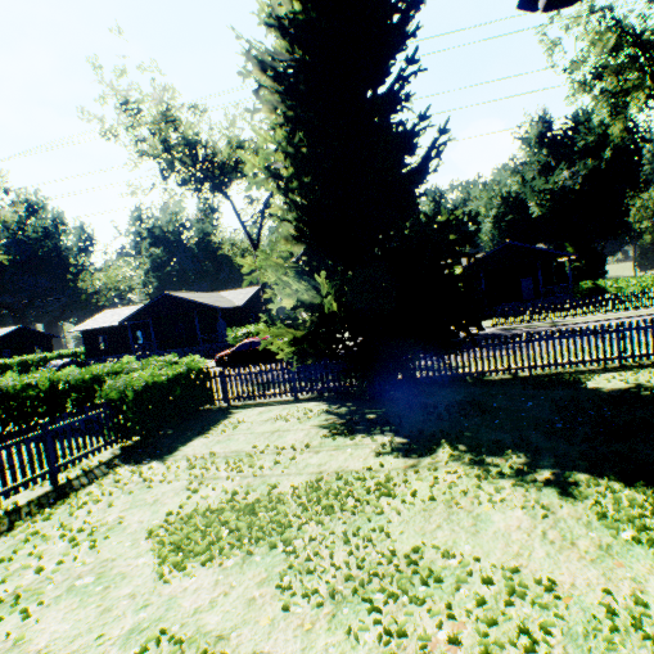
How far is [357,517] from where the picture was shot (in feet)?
18.2

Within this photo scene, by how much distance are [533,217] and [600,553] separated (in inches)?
2214

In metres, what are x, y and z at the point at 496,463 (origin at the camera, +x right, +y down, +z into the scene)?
(2.71, 2.17, 6.40)

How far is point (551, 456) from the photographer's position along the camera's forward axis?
6.46 meters

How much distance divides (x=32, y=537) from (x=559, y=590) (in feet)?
24.0

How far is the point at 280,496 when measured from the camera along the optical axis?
652 centimetres

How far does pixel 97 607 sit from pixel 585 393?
1015cm

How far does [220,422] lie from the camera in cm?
1200

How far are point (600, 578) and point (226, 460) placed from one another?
6.67 metres

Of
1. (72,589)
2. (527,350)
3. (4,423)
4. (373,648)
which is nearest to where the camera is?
(373,648)

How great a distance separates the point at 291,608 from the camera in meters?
4.02

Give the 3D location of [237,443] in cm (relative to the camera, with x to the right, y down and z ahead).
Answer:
(-212, 278, 982)

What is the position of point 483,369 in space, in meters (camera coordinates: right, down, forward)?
(4.94, 1.33, 12.68)

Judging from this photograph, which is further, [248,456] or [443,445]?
[248,456]

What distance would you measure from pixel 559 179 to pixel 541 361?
4371 centimetres

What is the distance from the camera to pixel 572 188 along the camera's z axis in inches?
1775

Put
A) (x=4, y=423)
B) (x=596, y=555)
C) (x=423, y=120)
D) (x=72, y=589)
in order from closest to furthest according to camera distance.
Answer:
(x=596, y=555)
(x=72, y=589)
(x=423, y=120)
(x=4, y=423)

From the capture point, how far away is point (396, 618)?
366 cm

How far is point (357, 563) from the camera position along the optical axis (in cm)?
445

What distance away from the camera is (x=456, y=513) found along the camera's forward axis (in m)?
5.25

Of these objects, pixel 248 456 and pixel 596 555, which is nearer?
pixel 596 555

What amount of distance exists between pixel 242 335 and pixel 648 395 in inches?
1063

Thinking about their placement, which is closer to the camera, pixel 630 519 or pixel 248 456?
pixel 630 519
